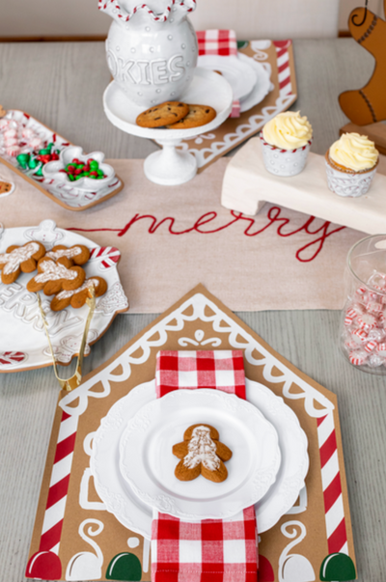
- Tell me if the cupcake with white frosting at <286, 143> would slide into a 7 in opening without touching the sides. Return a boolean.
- true
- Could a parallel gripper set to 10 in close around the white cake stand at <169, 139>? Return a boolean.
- true
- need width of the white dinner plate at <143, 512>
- 10.7 in
